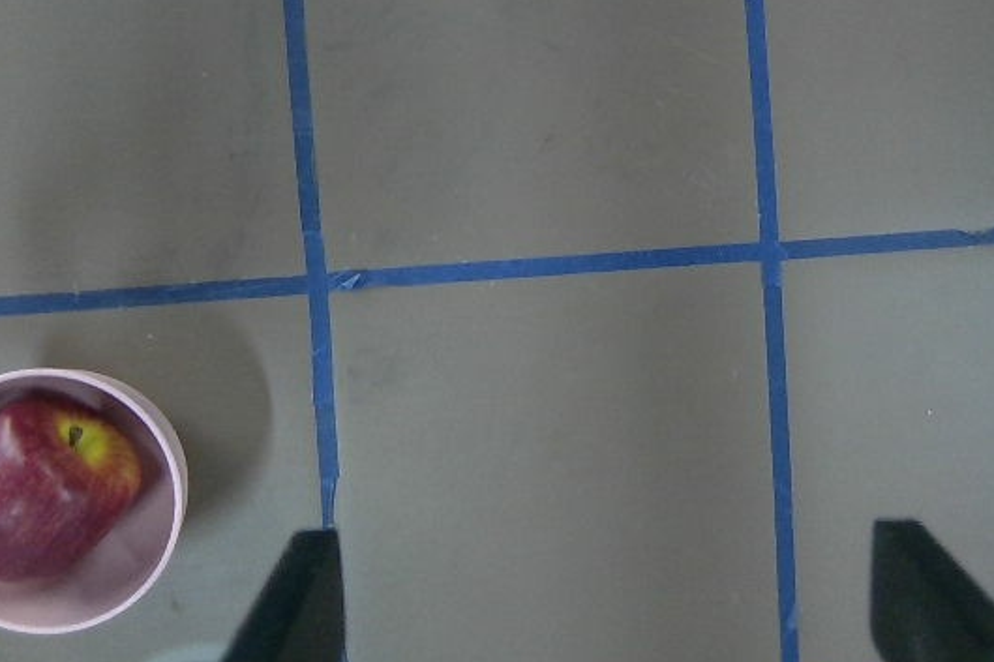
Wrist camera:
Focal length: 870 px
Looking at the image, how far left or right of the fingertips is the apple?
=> left by 224 millimetres
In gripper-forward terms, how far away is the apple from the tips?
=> 201 millimetres
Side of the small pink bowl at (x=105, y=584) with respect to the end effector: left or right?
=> left
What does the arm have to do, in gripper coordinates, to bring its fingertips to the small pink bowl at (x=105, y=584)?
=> left by 219 millimetres, down by 136 millimetres, forward by 237 millimetres
